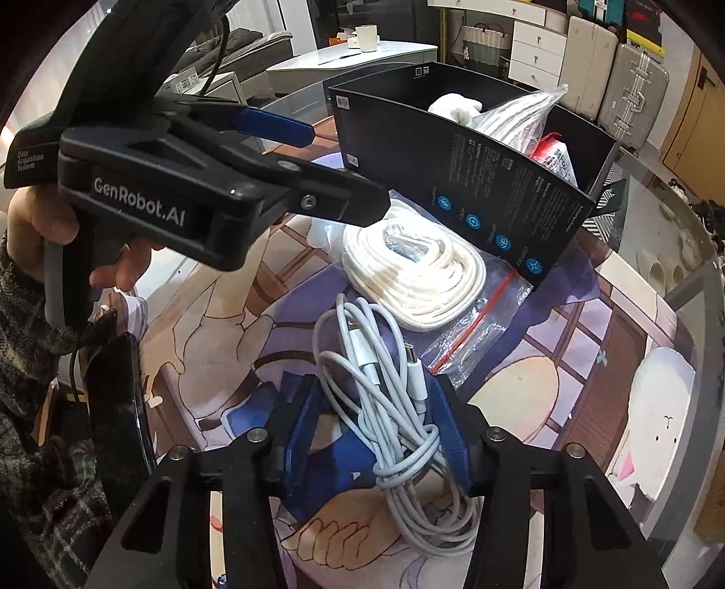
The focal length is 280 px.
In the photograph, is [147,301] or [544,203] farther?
[147,301]

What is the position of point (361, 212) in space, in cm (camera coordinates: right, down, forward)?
(-0.5, -3.9, 10.1)

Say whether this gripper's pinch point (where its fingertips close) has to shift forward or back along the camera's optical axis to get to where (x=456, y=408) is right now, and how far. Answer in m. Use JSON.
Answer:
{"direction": "back", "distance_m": 0.039}

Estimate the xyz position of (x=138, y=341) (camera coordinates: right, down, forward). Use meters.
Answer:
(-0.178, 0.021, 0.151)

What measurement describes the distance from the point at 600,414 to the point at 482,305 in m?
0.096

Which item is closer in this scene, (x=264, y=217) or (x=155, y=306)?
(x=264, y=217)

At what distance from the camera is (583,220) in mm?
89

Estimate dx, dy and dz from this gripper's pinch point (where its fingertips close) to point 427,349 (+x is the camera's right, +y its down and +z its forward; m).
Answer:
(0.024, -0.019, 0.004)

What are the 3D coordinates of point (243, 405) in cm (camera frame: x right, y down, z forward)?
(-7.0, 4.9, 13.0)

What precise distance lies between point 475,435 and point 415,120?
0.147m

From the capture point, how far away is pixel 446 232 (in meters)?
0.145

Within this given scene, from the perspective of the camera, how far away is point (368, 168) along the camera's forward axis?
0.186 m

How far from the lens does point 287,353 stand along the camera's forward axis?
0.465 ft

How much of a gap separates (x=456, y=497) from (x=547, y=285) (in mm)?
130

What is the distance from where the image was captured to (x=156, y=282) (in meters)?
0.173

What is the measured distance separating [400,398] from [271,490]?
64mm

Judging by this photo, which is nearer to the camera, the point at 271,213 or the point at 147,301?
the point at 271,213

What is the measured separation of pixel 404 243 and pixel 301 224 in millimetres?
78

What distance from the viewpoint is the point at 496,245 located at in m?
0.146

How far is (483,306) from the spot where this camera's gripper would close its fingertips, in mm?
68

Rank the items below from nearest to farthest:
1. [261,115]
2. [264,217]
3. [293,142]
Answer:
1. [264,217]
2. [261,115]
3. [293,142]

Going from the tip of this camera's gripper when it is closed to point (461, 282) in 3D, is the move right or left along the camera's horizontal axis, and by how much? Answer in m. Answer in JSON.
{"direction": "right", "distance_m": 0.042}

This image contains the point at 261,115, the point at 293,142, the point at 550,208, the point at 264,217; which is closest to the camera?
the point at 264,217

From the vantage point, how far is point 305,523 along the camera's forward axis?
0.103 meters

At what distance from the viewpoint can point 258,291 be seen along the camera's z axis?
160 millimetres

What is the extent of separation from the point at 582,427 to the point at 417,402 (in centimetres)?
9.6

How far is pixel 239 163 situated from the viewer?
60mm
